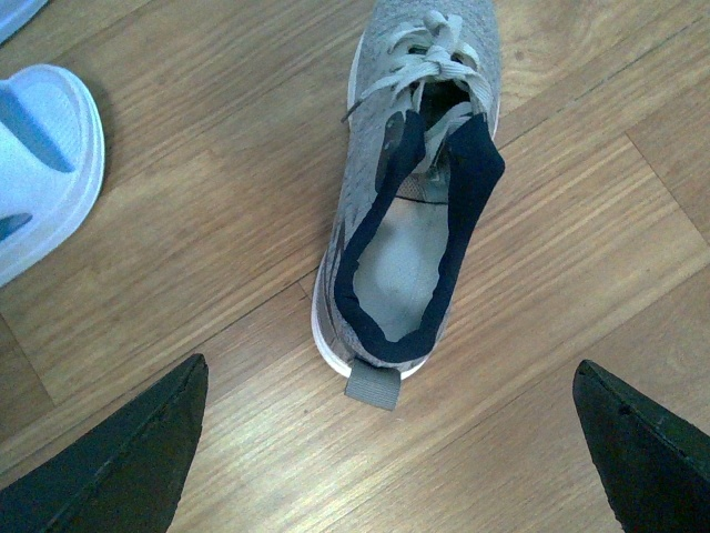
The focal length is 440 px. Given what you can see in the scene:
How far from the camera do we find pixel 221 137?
0.296 m

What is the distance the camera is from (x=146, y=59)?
0.995 feet

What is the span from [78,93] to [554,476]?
378 mm

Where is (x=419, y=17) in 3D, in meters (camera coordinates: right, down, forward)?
(0.034, -0.134, 0.231)

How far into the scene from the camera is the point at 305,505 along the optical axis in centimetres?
26.9

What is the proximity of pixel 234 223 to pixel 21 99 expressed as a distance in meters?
0.154

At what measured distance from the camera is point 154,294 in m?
0.284

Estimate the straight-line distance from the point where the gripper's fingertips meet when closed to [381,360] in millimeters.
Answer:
63

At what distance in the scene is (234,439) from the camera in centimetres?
27.4

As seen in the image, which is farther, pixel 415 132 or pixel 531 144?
pixel 531 144

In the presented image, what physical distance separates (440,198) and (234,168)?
141mm

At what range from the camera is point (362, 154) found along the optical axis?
0.209 m

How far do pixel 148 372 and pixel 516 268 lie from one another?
0.801 feet

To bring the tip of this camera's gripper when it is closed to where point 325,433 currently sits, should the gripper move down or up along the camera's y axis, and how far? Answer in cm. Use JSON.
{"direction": "down", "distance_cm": 7.8}

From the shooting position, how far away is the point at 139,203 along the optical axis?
29.1 cm

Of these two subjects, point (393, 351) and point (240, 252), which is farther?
point (240, 252)

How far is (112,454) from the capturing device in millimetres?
67

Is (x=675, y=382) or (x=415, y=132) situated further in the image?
(x=675, y=382)

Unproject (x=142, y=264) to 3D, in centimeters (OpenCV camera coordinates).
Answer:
(-13.9, -0.5, 28.6)

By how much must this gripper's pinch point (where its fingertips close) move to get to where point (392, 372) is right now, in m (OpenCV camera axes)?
(0.006, 0.016, 0.071)

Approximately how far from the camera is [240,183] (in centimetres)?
29.2

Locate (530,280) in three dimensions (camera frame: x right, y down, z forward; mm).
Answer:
(113, 5, 283)

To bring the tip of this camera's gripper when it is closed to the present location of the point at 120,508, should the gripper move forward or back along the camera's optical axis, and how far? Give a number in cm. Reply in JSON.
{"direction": "back", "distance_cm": 3.2}

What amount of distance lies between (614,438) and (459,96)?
0.169 metres

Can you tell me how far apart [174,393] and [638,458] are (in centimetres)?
8.6
